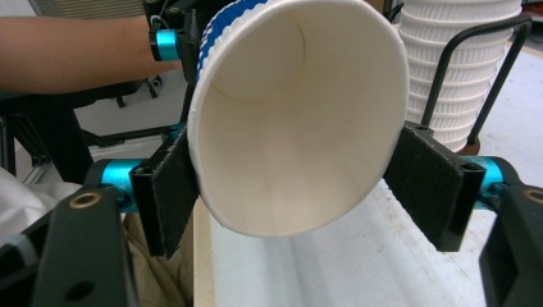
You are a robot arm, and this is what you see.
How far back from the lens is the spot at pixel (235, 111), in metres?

0.152 m.

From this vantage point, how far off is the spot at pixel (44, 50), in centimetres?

30.2 cm.

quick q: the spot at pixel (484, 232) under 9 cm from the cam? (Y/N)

N.

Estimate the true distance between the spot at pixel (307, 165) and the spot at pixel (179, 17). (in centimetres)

10.5 cm.

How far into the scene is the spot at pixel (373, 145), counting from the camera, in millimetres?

107 mm.

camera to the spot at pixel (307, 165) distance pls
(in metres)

0.133 m.

